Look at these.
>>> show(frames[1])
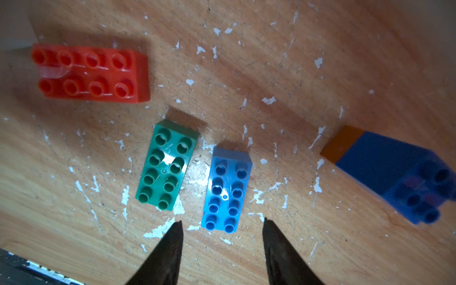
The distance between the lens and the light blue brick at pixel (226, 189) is 0.129 m.
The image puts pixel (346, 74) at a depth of 0.124 m.
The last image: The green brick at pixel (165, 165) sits 0.123 m from the camera.
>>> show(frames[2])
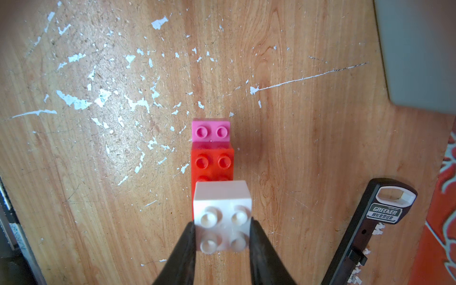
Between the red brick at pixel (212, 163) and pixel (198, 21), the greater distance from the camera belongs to pixel (198, 21).
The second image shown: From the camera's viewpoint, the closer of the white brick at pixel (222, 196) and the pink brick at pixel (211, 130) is the white brick.
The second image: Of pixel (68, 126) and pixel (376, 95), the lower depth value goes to pixel (68, 126).
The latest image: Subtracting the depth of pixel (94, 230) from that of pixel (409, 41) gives -0.050 m.
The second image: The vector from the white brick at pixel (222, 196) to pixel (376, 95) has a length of 0.303 m.
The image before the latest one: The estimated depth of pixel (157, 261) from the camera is 0.066 m.
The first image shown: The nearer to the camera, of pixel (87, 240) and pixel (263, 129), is pixel (263, 129).
